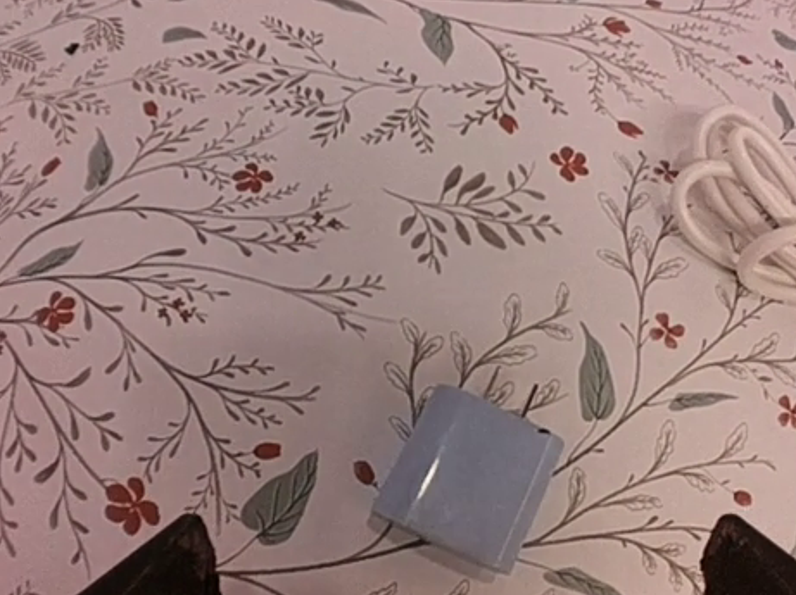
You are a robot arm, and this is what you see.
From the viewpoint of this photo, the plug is 150 mm away.
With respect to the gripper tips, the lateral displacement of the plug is 2 mm right.
